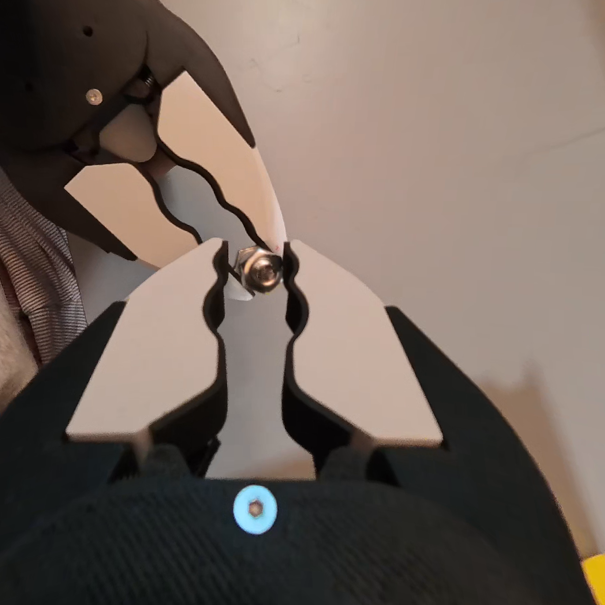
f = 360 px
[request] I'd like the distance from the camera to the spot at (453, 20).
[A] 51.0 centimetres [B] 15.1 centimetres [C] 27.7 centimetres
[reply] [C]
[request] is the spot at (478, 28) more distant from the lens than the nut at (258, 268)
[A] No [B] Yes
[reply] [B]
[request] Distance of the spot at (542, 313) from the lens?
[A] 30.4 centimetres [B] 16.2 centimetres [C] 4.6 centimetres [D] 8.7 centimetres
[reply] [A]
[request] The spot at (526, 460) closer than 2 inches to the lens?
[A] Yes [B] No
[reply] [B]
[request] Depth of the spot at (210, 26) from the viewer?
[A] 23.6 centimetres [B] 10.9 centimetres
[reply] [A]
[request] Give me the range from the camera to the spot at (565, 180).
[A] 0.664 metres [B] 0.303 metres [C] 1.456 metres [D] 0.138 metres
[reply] [B]
